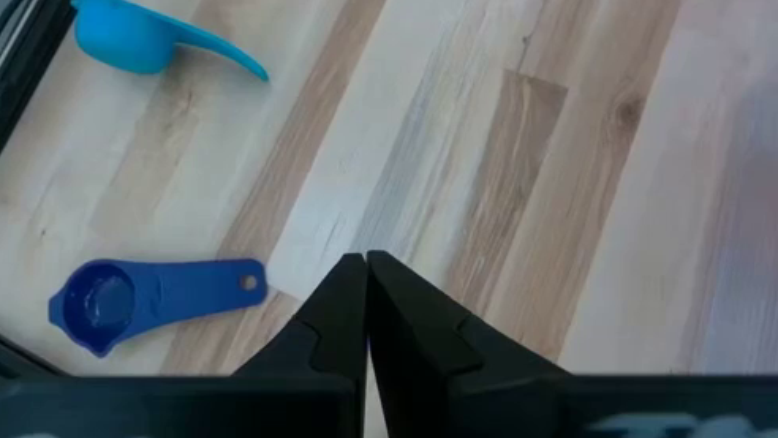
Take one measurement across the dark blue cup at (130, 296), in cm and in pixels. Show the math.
Physical size ≈ 12.7 cm
Edge pixels: (52, 323), (245, 259)
Size in the image = √((245 − 52)² + (323 − 259)²) = 203 px
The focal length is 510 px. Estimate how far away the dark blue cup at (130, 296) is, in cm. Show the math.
Depth = focal length × physical size ÷ size in the image = 510 × 12.7 ÷ 203 = 31.9 cm
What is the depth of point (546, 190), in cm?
30.6
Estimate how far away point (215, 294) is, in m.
0.31
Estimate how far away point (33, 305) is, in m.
0.35
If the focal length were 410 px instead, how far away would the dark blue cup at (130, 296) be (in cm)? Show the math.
Depth = focal length × physical size ÷ size in the image = 410 × 12.7 ÷ 203 = 25.7 cm
